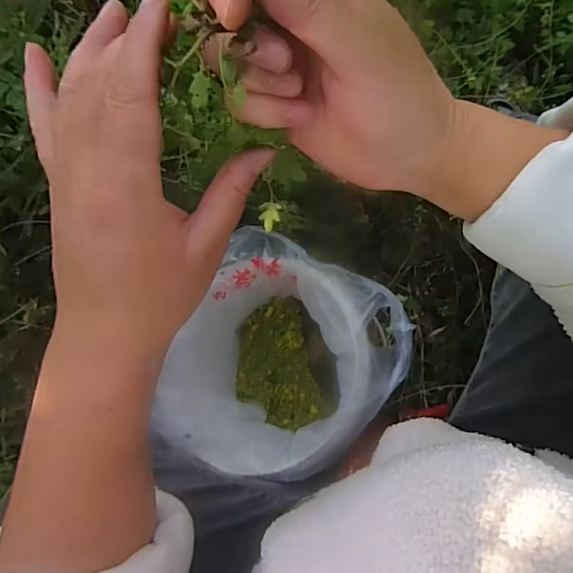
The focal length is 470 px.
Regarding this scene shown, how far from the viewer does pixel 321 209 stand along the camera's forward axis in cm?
60.0

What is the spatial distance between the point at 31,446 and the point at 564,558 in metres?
0.24

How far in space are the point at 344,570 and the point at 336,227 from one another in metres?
0.44

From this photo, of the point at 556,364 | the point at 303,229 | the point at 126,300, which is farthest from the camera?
the point at 303,229

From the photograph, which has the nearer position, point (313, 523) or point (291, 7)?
point (291, 7)

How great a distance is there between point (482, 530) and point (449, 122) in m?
0.17

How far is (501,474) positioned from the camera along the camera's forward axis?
0.19 m

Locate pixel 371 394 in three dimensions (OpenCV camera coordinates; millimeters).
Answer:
(91, 113, 499)

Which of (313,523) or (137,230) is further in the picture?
(313,523)

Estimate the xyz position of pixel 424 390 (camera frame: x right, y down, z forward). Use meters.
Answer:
(0.191, 0.142, 0.640)

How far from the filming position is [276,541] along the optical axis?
253 mm

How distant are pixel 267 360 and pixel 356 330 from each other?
229 millimetres

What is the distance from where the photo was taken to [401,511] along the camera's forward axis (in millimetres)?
225

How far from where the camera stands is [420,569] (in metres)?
0.21

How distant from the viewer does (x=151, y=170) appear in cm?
19.1

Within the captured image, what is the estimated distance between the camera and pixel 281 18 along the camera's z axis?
6.34 inches

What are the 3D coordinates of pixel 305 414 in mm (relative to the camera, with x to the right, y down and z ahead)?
(30, 178, 679)

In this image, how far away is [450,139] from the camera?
0.19m

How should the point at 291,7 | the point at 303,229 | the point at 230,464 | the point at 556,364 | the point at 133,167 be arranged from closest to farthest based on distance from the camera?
the point at 291,7 → the point at 133,167 → the point at 556,364 → the point at 230,464 → the point at 303,229

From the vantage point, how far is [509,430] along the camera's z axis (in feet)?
1.26

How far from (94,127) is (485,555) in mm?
226

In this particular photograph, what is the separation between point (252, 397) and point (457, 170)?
1.796ft

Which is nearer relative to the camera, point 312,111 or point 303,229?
point 312,111
